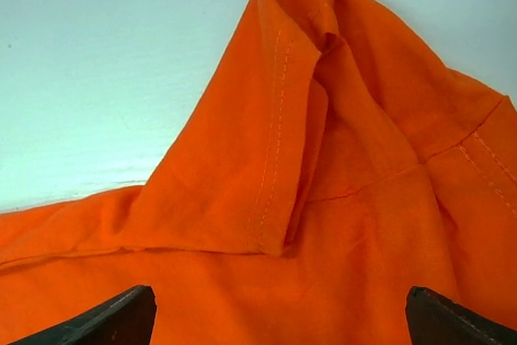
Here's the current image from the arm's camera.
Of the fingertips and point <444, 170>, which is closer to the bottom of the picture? The fingertips.
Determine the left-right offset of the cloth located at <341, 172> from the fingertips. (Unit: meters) 0.030 m to the right.
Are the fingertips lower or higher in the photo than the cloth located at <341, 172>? Lower.
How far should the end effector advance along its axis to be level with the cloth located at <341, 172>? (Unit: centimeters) 7.6 cm.
